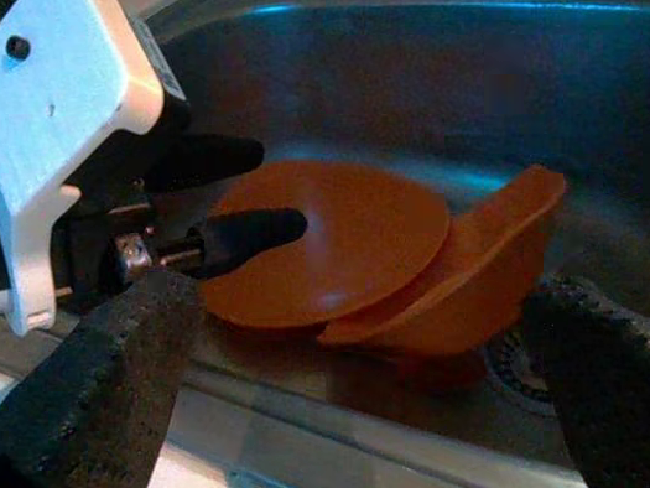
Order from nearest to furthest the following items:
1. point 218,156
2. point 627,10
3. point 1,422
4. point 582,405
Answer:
point 1,422 < point 582,405 < point 218,156 < point 627,10

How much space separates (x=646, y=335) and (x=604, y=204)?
39.7 cm

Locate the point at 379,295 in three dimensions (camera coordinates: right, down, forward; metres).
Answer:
(0.036, 0.034, 0.330)

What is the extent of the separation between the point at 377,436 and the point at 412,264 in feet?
0.675

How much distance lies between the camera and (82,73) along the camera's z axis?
0.358ft

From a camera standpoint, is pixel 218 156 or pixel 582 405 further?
pixel 218 156

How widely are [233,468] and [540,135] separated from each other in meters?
0.382

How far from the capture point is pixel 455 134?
1.492 feet

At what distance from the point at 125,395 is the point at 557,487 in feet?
0.369

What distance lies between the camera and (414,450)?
0.142 m

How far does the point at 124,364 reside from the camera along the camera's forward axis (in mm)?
70

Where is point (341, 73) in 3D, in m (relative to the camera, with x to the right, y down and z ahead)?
(0.015, -0.158, 0.461)

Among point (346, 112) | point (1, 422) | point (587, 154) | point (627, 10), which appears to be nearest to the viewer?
point (1, 422)

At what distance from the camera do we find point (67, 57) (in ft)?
0.364

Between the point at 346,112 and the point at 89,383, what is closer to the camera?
the point at 89,383

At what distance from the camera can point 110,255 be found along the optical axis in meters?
0.154

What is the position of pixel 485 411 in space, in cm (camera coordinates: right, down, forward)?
(10.7, 11.1, 32.8)

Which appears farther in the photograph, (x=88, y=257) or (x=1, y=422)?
(x=88, y=257)

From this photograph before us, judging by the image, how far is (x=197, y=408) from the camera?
16.0cm

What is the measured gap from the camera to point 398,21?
415 millimetres

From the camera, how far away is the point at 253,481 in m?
0.141

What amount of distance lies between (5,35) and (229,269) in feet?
0.351

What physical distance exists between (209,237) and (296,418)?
0.075 m
